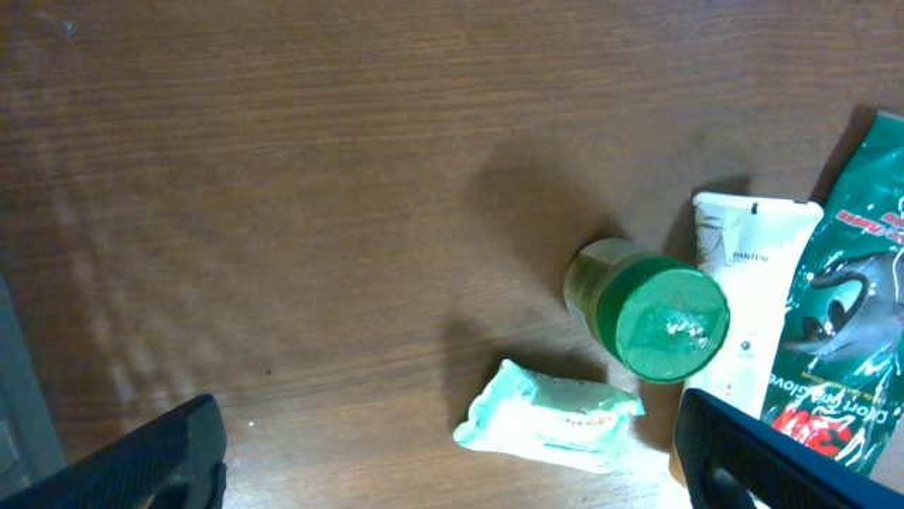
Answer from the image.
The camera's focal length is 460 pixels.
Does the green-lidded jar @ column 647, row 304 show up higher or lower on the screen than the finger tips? Higher
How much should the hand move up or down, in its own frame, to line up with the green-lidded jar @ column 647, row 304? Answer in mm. 56 millimeters down
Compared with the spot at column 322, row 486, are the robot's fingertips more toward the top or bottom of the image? Top
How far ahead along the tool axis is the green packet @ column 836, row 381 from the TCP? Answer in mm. 195 millimeters
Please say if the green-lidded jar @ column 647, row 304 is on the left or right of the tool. Right
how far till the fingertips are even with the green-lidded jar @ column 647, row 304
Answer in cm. 13.3 centimeters
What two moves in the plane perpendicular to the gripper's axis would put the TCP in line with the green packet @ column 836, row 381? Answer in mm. 289 millimeters right, then 163 millimeters down
